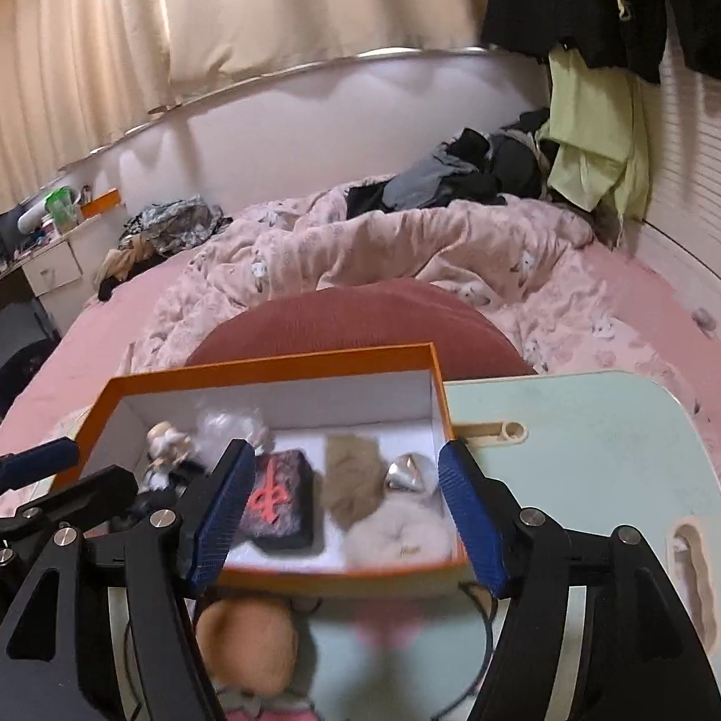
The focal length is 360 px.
Find the depth of the tan plush located at (354, 470). No need to be exact.
7 inches
Estimate depth: the orange box located at (383, 392). No need to be exact.
9 inches
Could a parallel gripper set to 3 inches close around the tan plush located at (354, 470)? True or false?
true
